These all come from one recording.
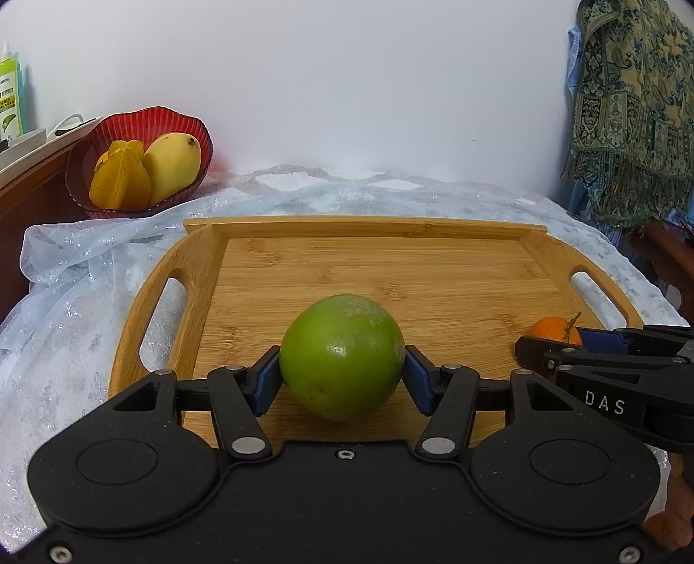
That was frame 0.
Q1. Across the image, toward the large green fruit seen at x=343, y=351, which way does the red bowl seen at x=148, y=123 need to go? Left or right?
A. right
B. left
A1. A. right

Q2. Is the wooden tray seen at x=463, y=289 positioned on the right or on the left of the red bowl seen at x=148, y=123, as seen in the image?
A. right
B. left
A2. A. right

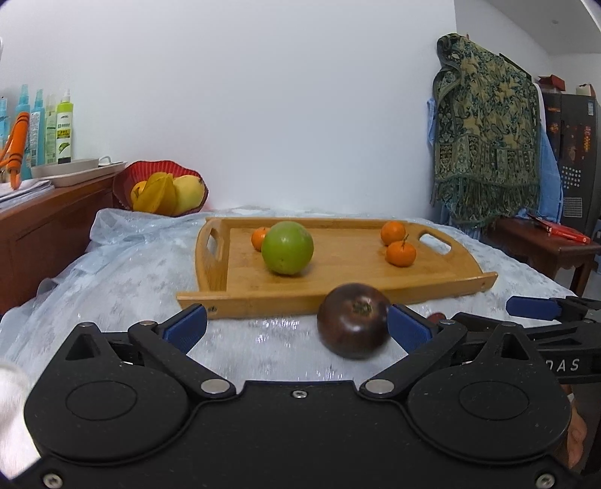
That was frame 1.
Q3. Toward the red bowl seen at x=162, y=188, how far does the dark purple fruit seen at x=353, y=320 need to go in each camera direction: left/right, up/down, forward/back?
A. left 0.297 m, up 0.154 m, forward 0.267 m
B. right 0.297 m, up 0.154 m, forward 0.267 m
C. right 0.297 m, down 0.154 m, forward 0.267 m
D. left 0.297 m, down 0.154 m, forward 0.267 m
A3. A. left 0.297 m, up 0.154 m, forward 0.267 m

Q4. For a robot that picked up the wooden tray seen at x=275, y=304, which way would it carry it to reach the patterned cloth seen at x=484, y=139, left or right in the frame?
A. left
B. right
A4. B. right

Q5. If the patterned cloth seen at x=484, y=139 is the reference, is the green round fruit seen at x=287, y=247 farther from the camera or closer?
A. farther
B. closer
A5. B. closer

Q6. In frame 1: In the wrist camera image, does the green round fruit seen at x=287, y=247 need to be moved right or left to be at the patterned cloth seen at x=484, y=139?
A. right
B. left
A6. A. right

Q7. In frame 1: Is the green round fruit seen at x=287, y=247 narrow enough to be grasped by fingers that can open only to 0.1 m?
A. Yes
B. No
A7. A. Yes

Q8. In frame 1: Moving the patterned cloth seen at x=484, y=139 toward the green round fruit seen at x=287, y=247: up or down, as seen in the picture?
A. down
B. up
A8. A. down

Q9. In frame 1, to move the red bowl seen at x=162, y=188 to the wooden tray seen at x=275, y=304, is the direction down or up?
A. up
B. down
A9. B. down

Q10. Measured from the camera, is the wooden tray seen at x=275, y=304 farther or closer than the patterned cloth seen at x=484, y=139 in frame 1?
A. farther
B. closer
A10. B. closer

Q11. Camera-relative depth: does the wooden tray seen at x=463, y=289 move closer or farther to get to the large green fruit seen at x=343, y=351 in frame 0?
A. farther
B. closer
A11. B. closer

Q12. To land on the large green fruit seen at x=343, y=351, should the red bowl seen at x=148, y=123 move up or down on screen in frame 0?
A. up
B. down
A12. B. down

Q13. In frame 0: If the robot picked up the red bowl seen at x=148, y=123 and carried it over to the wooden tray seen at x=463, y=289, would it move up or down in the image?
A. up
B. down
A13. B. down

